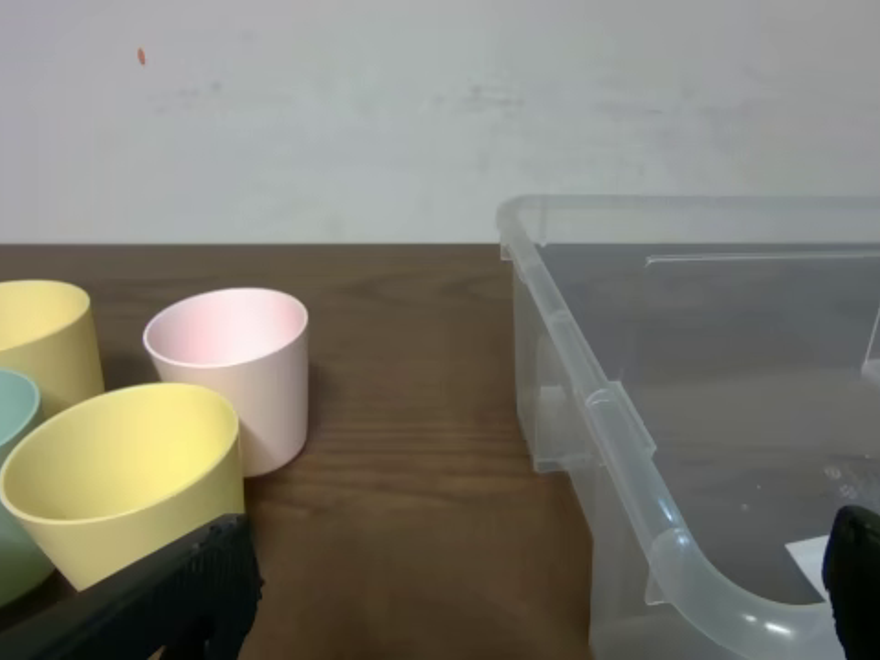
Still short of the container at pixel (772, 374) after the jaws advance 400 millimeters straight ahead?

No

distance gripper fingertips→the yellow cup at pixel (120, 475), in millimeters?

246 millimeters

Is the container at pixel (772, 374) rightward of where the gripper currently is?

Yes

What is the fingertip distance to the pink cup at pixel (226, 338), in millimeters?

297 millimeters

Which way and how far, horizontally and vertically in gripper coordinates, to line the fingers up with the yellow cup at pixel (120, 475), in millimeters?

181 millimeters to the left and 99 millimeters down

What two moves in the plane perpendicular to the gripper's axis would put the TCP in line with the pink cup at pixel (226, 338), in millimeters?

172 millimeters to the left and 79 millimeters down

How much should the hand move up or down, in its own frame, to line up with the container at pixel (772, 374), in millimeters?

149 millimeters down

